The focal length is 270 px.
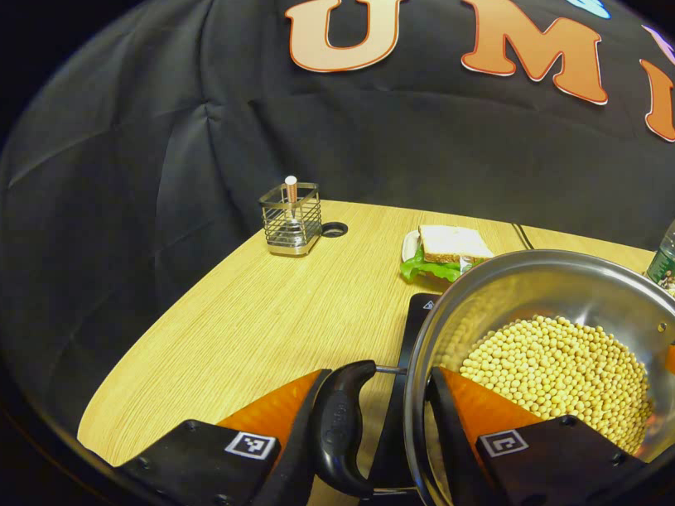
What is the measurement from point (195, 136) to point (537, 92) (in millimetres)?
832

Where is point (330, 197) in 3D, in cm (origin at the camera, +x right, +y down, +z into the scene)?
(-2.1, -17.9, 74.2)

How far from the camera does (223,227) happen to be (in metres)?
0.692

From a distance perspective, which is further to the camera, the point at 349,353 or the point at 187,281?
the point at 187,281

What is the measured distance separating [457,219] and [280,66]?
62.7 cm

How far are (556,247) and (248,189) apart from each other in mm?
791

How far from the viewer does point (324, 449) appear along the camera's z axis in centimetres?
7.1

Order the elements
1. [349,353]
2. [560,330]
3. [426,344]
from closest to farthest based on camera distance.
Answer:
[426,344] → [560,330] → [349,353]

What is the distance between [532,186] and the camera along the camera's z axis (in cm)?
49.5

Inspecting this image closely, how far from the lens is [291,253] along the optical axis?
43.4 cm

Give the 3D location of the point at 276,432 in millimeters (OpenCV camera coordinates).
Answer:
(-25, 73, 73)

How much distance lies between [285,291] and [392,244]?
0.703 feet

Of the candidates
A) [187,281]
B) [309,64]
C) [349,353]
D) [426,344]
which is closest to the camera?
[426,344]

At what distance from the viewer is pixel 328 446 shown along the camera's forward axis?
2.83 inches

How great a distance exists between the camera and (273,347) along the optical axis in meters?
0.281

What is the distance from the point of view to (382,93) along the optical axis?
19.51 inches

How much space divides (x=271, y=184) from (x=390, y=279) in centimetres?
54.0

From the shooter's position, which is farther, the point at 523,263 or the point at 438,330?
the point at 523,263

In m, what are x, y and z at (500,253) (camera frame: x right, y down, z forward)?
(0.295, 0.000, 0.416)

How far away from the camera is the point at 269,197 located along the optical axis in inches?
15.93

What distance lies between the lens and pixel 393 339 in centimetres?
28.3

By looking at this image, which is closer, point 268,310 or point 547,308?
point 547,308

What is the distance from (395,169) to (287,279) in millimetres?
420
